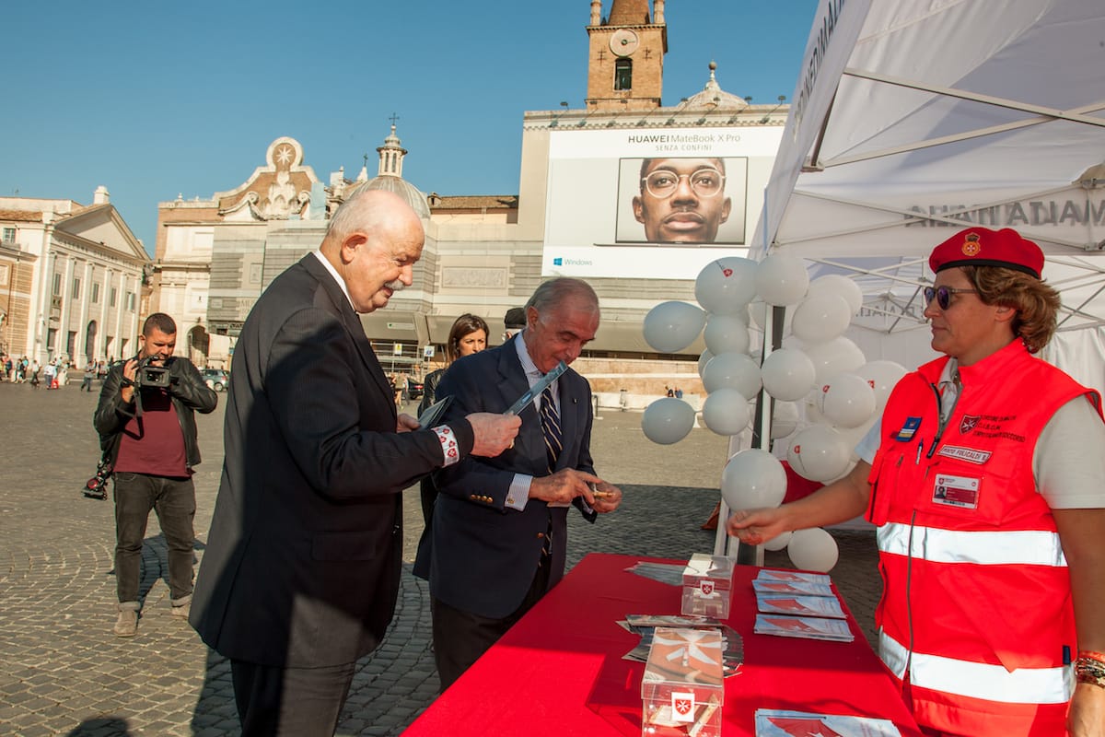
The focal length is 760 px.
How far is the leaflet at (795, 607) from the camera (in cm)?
213.7
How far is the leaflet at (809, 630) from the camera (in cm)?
194.4
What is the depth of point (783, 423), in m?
5.961
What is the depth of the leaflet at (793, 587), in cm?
233.0
